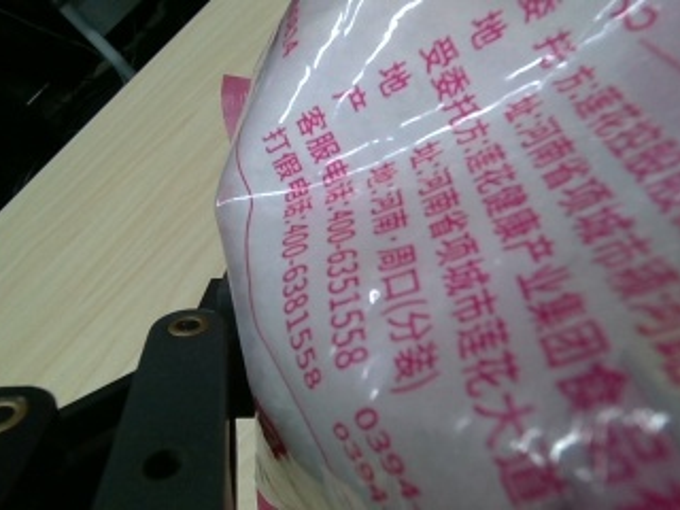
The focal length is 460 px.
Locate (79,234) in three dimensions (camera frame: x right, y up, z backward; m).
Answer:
(-0.191, 0.015, -0.331)

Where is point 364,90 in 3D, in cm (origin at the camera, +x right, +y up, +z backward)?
(0.5, 3.2, -9.0)

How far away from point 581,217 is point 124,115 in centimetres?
40.2

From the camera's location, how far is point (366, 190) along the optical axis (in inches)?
3.35

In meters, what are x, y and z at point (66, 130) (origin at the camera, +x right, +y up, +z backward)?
(-1.020, 0.465, -1.680)

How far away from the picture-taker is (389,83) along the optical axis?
0.088m

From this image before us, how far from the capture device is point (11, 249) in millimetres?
360

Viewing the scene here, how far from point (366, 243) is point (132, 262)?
25.8 cm

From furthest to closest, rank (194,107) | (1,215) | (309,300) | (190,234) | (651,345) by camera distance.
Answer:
(1,215)
(194,107)
(190,234)
(309,300)
(651,345)

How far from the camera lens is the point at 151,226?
30.4 cm

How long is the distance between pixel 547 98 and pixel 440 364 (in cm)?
4.8

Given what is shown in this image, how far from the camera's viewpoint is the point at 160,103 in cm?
37.0

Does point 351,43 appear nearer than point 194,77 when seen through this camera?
Yes

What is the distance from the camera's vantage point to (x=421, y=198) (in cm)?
7.8

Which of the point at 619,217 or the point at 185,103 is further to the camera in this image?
the point at 185,103

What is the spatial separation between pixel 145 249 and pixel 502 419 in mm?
282

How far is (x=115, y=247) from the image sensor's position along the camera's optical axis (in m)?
0.308

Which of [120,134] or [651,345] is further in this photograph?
[120,134]

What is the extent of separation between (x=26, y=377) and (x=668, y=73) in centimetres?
34.6

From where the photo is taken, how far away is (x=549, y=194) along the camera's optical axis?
68 millimetres

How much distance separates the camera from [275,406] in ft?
0.248

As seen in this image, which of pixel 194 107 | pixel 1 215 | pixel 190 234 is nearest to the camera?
pixel 190 234

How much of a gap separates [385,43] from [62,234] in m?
0.334
